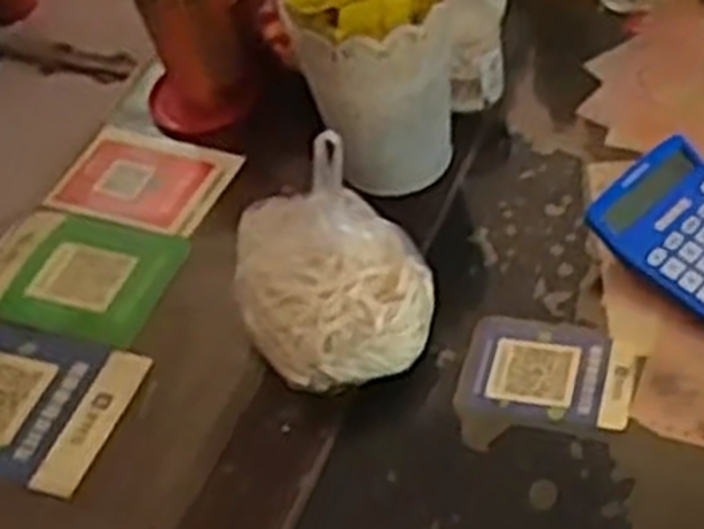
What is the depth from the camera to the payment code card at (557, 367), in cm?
83.2
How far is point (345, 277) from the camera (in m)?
0.747
